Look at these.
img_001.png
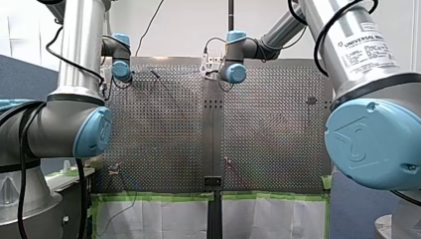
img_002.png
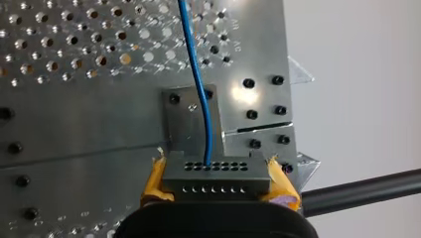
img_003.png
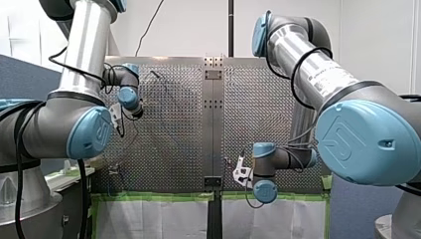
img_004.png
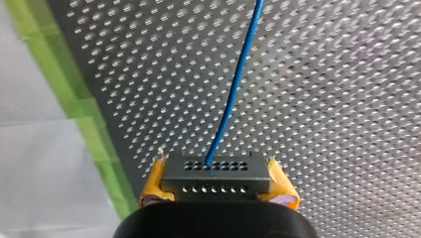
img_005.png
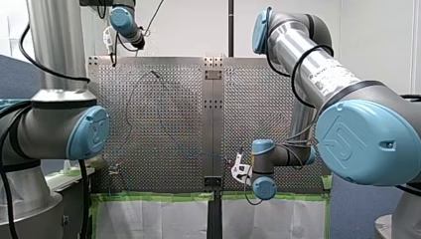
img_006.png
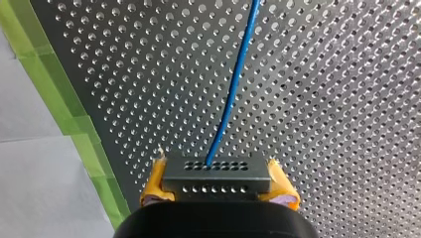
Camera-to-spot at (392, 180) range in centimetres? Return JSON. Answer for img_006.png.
{"value_cm": 47.8}
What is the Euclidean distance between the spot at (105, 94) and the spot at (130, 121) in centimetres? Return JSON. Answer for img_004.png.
{"value_cm": 5.4}
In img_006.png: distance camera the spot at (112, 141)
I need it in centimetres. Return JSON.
{"value_cm": 44.7}
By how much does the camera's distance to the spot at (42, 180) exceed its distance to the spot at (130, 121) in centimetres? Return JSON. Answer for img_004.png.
{"value_cm": 7.5}
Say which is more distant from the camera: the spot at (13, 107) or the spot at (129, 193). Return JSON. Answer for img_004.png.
{"value": "spot at (129, 193)"}
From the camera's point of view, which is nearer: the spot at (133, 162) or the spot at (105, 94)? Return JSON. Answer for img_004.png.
{"value": "spot at (105, 94)"}
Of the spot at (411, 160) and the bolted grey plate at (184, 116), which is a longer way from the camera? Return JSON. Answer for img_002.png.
{"value": "spot at (411, 160)"}
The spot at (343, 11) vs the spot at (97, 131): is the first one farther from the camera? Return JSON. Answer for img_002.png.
{"value": true}
